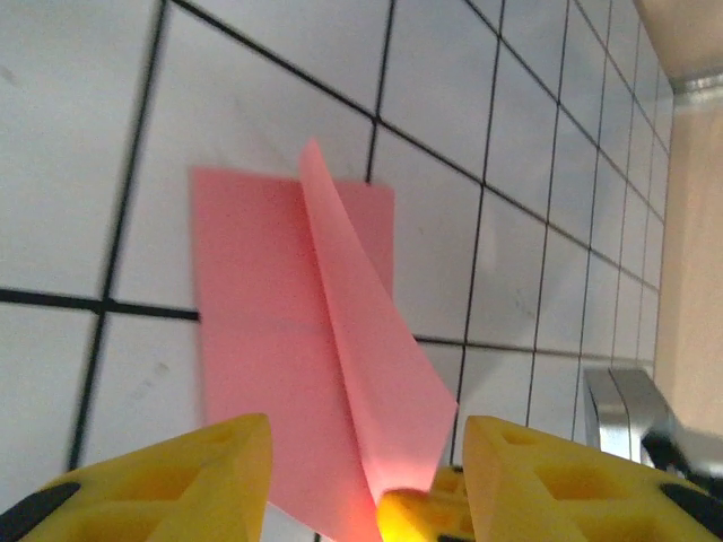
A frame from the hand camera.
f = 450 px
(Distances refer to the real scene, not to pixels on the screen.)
The segment joining pixel (571, 241) and pixel (628, 140) has a length of 20.6 centimetres.
The segment joining pixel (85, 234) and pixel (59, 456) has a length of 6.3 centimetres.
The segment joining pixel (403, 271) and pixel (575, 285) has a length of 23.9 centimetres.
Judging by eye, pixel (59, 456) is 12.4 centimetres from the camera.
In this photo, of pixel (85, 234) and pixel (403, 271), the one closer to the camera is pixel (85, 234).
The camera is separated from pixel (575, 285) by 39.5 centimetres.
The nearer to the camera, of pixel (628, 140) and pixel (571, 241), is pixel (571, 241).
From the viewpoint of this photo, pixel (684, 376) is 63.6 centimetres away.
